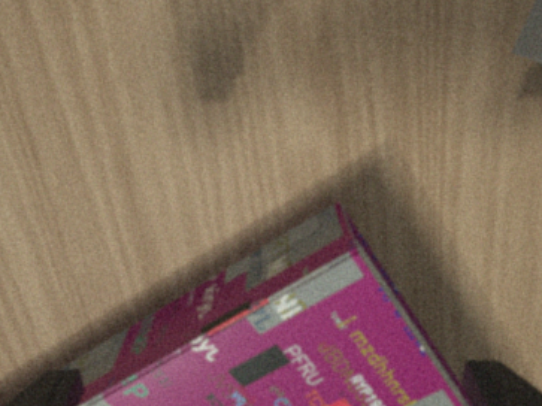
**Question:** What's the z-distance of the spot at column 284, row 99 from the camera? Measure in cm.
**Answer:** 12.9 cm

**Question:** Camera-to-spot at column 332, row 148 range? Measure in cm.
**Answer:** 13.4 cm

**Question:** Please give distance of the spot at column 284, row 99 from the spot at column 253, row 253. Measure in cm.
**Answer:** 4.5 cm

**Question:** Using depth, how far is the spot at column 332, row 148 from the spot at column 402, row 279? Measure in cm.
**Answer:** 4.7 cm

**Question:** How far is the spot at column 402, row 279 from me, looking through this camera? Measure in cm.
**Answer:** 14.9 cm

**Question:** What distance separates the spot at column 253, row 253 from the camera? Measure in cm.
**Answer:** 14.6 cm

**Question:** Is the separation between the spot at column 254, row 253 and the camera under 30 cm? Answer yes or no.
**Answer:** yes

